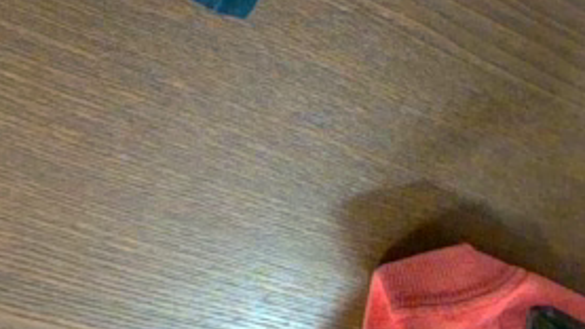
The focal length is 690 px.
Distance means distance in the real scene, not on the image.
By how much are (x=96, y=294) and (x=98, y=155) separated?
2.12 inches

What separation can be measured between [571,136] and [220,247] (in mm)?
142

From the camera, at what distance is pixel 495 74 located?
26.0 cm

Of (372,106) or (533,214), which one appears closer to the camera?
(372,106)

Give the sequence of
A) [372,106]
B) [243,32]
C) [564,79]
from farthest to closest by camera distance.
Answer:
[564,79] > [372,106] > [243,32]

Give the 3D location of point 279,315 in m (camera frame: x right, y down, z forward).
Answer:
(-0.006, 0.058, 0.272)

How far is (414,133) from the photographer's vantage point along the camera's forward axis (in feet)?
0.851

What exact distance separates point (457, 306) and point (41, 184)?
0.515 ft

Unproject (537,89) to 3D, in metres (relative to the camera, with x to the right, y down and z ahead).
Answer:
(0.089, -0.029, 0.268)

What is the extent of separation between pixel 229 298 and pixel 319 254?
0.038 metres

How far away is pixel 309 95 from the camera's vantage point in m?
0.240

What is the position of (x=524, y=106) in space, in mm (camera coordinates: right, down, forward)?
(85, -22, 270)

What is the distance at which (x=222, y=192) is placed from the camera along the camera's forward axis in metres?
0.244

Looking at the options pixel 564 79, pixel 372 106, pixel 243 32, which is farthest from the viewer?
pixel 564 79

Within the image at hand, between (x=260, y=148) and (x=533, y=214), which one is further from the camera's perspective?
(x=533, y=214)

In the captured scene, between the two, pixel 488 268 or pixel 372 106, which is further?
pixel 488 268

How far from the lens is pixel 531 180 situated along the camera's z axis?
284 millimetres

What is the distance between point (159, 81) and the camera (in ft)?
0.726

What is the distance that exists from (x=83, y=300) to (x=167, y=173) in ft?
0.185

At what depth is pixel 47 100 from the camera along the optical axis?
0.695 feet

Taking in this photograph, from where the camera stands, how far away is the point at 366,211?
266 mm

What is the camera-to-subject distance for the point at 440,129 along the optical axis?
262mm

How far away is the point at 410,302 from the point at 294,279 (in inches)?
1.69
